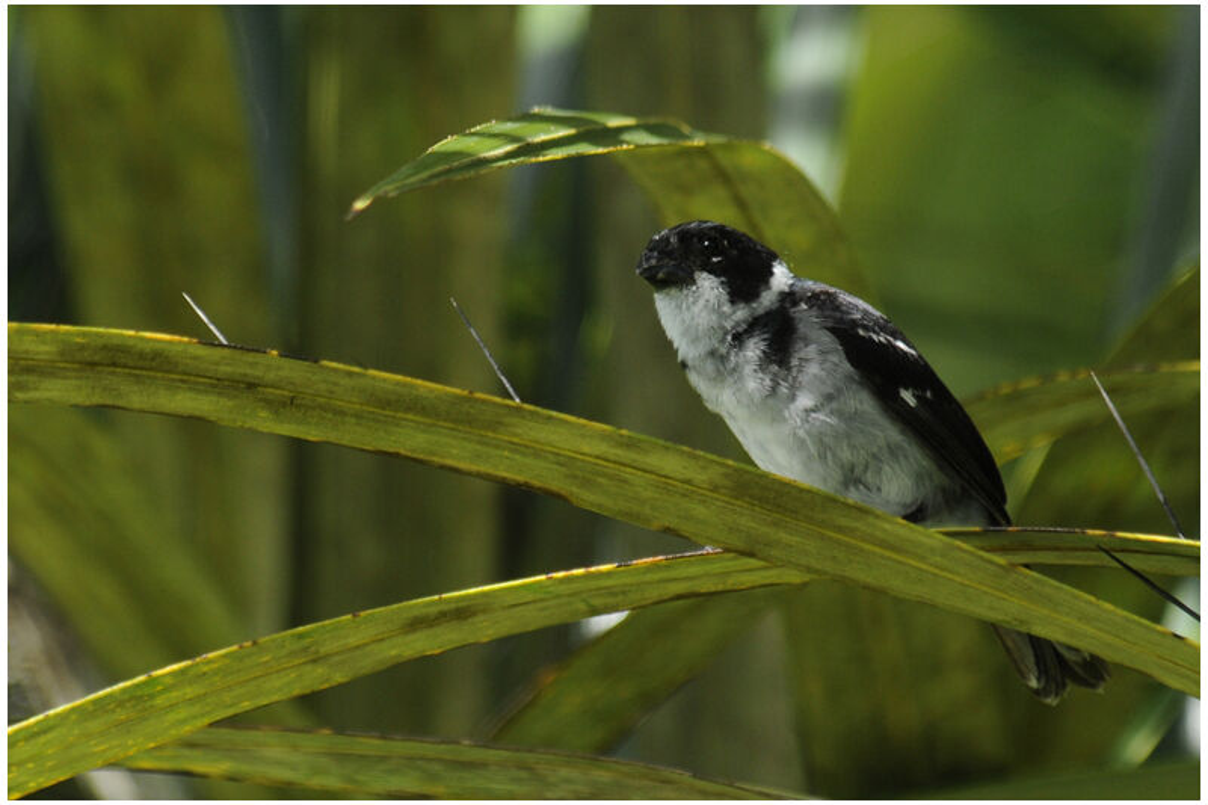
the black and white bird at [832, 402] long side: 4.5 inches
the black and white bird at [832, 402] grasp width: 1.4 inches
